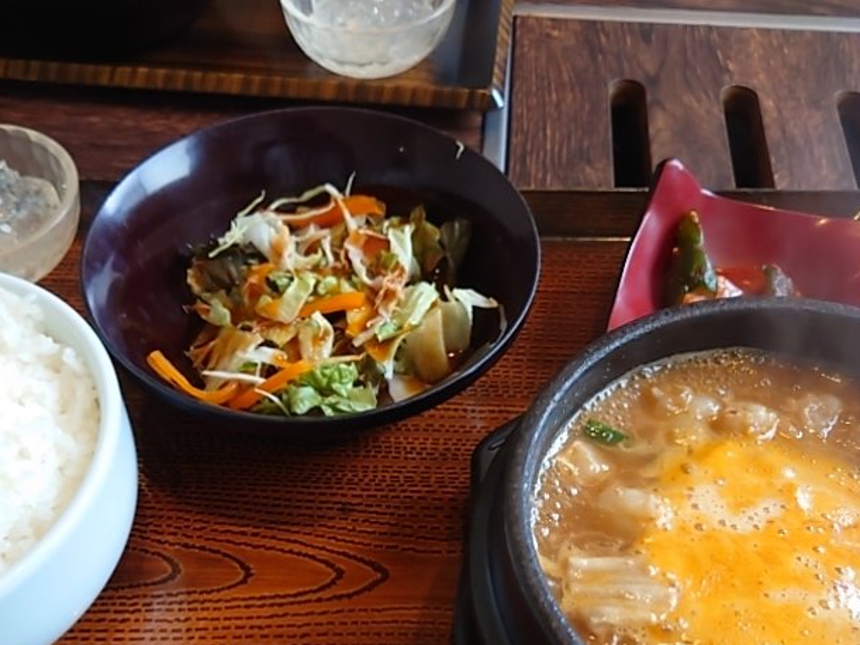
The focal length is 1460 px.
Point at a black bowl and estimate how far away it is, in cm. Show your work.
Location: (277, 171)
Endpoints: (83, 259), (527, 209)
Apparent size = sqrt((527 - 83)^2 + (259 - 209)^2) = 447 px
Physical size: about 15.2 cm
Distance = focal length * physical size / apparent size = 1460 * 15.2 / 447 = 49.6 cm
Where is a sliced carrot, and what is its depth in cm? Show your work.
Location: (335, 210)
Endpoints: (282, 220), (383, 203)
Apparent size = sqrt((383 - 282)^2 + (220 - 203)^2) = 102 px
Physical size: about 3.6 cm
Distance = focal length * physical size / apparent size = 1460 * 3.6 / 102 = 51.5 cm
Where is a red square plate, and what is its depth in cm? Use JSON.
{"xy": [745, 244], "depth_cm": 48.3}
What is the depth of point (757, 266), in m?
0.480
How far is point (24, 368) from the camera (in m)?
0.429
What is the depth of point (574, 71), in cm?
58.3
